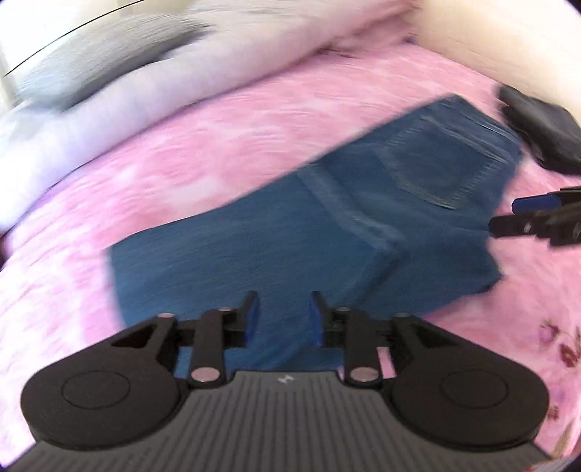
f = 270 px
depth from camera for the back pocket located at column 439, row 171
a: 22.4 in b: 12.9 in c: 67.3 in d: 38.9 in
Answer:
b: 12.9 in
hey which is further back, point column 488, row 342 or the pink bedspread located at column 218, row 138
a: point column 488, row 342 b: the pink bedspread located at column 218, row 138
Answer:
b: the pink bedspread located at column 218, row 138
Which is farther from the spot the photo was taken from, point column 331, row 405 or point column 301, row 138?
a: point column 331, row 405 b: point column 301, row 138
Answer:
b: point column 301, row 138
